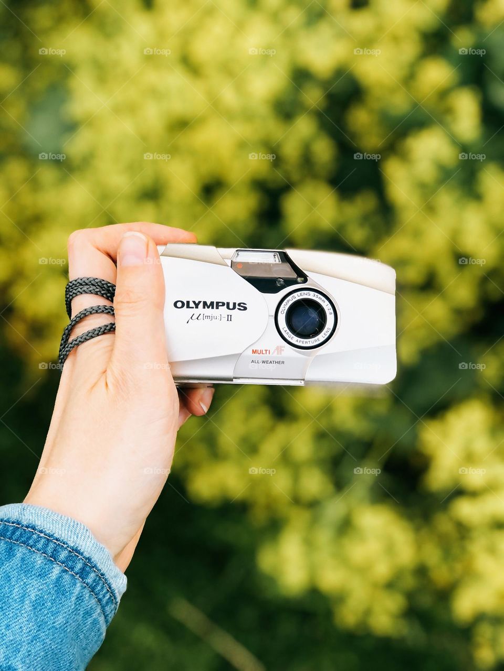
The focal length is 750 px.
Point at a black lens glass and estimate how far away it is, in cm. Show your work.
Position in the image: (306, 318)
Opposite edges: (285, 314), (326, 322)
Size in pixels = √((326 − 285)² + (322 − 314)²) = 42 px
Real size ≈ 1.8 cm
Distance from the camera = focal length × real size / size in pixels = 750 × 1.8 / 42 = 32.1 cm
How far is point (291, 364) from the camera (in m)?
0.332
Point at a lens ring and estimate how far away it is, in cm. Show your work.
Position in the image: (306, 318)
Opposite edges: (275, 316), (337, 321)
Size in pixels = √((337 − 275)² + (321 − 316)²) = 62 px
Real size ≈ 2.8 cm
Distance from the camera = focal length × real size / size in pixels = 750 × 2.8 / 62 = 33.9 cm
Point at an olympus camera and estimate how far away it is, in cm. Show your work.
Position in the image: (277, 316)
Opposite edges: (165, 308), (395, 324)
Size in pixels = √((395 − 165)² + (324 − 308)²) = 231 px
Real size ≈ 10.1 cm
Distance from the camera = focal length × real size / size in pixels = 750 × 10.1 / 231 = 32.8 cm
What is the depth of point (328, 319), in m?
0.332
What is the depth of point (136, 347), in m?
0.309
